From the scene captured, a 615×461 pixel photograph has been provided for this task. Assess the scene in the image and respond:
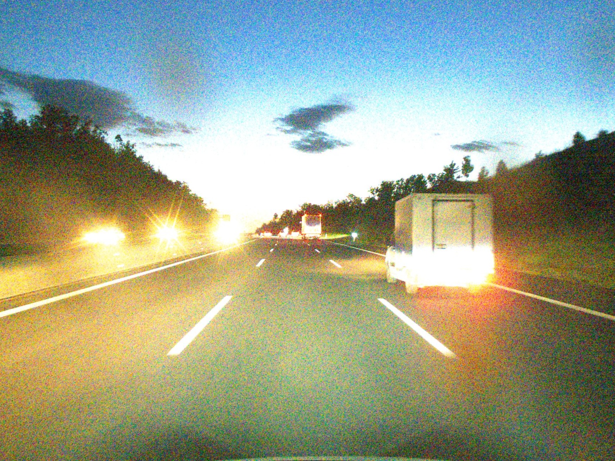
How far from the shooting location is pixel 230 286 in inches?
644

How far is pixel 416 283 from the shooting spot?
1456 centimetres

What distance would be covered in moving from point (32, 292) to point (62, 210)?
2769 inches

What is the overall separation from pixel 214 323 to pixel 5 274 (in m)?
6.47

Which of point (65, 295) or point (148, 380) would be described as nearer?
point (148, 380)

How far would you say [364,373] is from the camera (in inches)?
259

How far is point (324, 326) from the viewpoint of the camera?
9.78m

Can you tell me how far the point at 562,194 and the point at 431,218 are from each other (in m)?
30.9

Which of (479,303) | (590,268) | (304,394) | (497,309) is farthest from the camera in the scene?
(590,268)

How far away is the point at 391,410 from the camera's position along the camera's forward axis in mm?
5325

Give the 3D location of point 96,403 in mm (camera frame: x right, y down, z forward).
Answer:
(-1822, 1427, 5366)

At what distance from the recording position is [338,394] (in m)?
5.71

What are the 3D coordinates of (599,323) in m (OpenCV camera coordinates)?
(4.89, 1.48, 10.42)

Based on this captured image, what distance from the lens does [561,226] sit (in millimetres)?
35951

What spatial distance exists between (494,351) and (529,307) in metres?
4.94

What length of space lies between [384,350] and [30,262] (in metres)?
10.7

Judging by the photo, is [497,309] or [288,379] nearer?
[288,379]

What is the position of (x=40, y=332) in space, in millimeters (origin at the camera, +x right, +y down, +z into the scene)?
(-3877, 1416, 9035)

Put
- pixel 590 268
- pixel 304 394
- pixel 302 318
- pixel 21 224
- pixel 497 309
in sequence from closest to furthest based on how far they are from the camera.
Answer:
pixel 304 394 → pixel 302 318 → pixel 497 309 → pixel 590 268 → pixel 21 224

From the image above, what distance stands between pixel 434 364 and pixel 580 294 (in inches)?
372

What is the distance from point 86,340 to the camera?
28.0ft

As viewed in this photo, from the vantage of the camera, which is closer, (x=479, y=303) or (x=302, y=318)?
(x=302, y=318)

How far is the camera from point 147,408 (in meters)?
5.31
